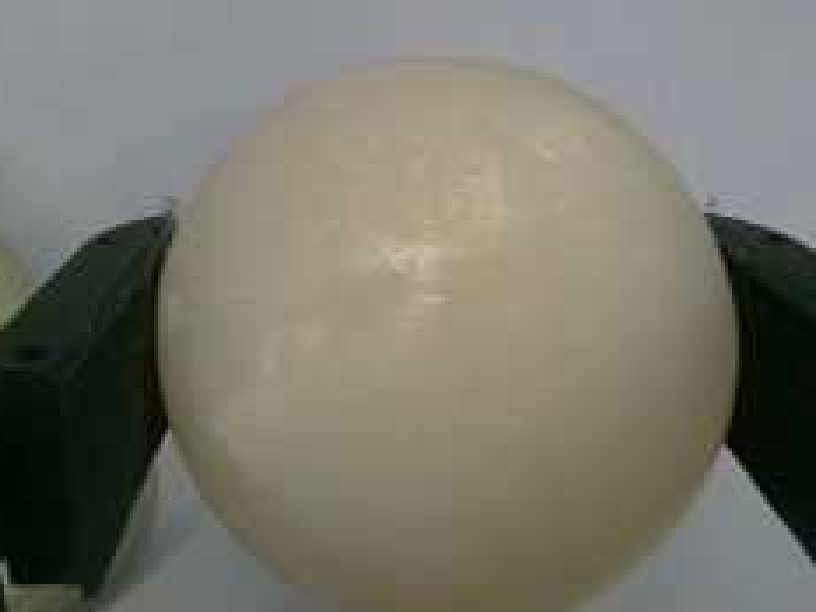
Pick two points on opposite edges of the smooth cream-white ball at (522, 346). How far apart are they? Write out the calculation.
Physical span ≈ 6.0 cm
Edge pixels: (159, 346), (733, 346)
Span in pixels = 733 − 159 = 574 px
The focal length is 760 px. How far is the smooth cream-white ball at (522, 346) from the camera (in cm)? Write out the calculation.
Distance = focal length × physical span ÷ span in pixels = 760 × 6.0 ÷ 574 = 7.9 cm
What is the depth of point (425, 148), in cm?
8.0
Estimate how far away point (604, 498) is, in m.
0.07
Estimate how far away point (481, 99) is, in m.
0.08
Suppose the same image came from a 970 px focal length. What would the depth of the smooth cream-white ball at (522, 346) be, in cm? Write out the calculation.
Distance = focal length × physical span ÷ span in pixels = 970 × 6.0 ÷ 574 = 10.1 cm
